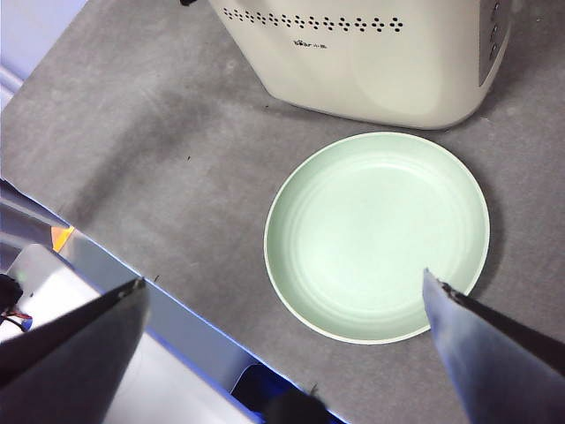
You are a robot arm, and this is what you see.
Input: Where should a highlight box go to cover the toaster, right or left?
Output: right
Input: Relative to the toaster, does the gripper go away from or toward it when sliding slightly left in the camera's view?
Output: away from
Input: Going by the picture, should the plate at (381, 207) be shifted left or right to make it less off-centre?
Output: left
